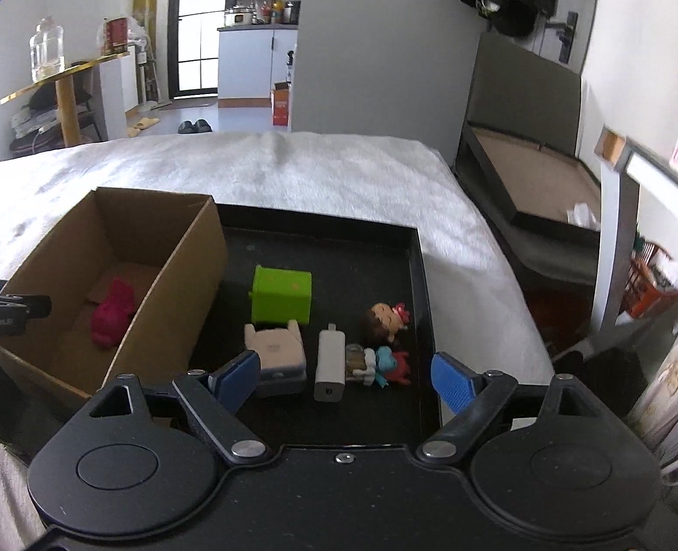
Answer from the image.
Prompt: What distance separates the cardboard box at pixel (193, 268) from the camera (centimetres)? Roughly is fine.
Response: About 21 cm from the camera.

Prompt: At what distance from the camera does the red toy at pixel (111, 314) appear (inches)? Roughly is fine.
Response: 8 in.

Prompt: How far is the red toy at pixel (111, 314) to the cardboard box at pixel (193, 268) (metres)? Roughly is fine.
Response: Somewhere around 0.09 m.

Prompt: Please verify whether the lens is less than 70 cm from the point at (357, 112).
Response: No.

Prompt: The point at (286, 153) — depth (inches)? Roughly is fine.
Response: The depth is 22 in.

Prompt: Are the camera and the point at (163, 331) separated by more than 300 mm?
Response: No.

